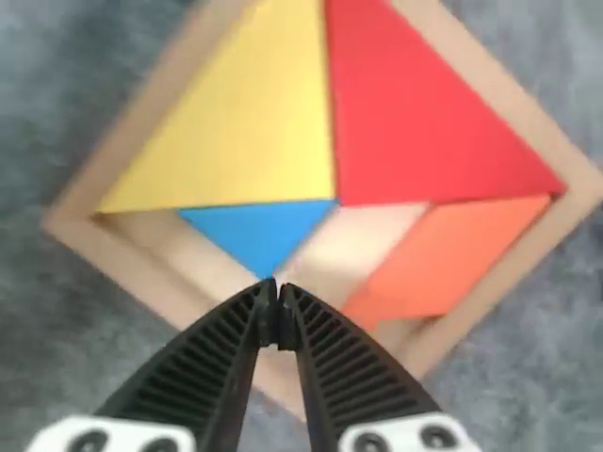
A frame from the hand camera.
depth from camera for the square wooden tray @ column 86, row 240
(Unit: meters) The camera is 0.136 m from the square wooden tray @ column 86, row 240.
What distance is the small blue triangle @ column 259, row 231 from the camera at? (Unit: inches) Its depth is about 5.4 in.
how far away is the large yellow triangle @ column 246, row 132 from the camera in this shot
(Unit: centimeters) Estimated at 13.0 cm.
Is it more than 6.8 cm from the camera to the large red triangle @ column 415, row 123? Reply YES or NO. YES.
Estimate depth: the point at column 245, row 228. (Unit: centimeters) It's 13.6 cm away.
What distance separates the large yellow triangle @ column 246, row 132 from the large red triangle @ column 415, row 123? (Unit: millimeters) Looks like 52 mm.
